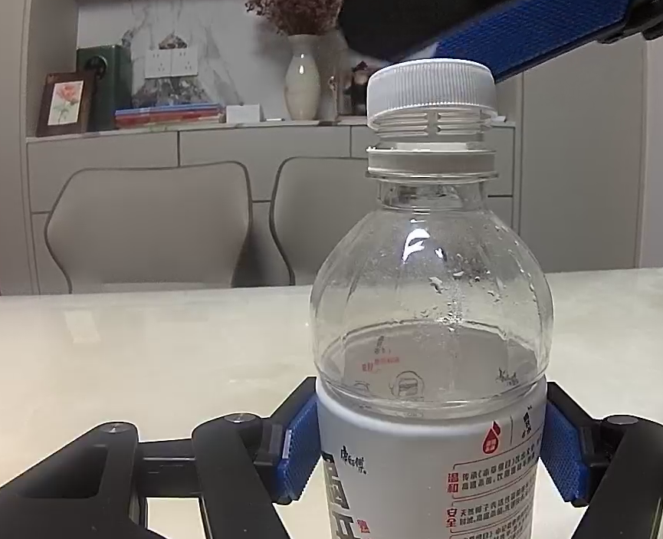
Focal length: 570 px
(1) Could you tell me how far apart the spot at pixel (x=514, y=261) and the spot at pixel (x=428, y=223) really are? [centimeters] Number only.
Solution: 2.1
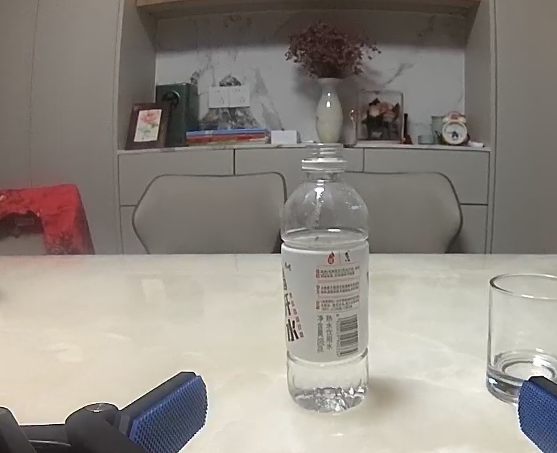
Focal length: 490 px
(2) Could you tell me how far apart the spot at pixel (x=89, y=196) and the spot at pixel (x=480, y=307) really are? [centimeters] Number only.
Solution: 150.7
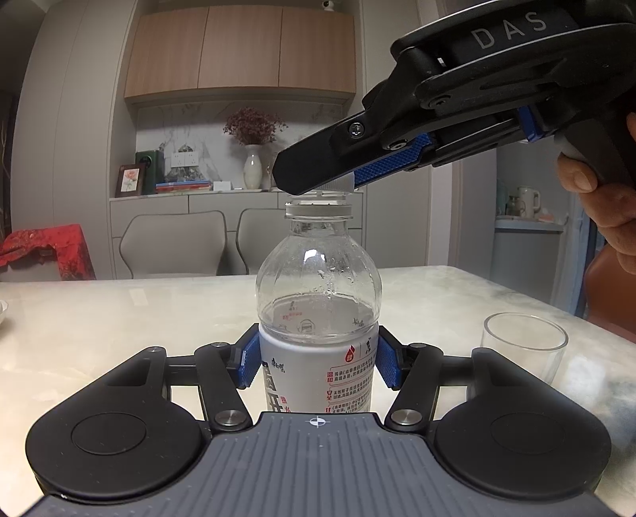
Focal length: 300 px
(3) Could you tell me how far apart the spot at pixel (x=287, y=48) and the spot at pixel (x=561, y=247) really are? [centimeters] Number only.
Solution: 239.2
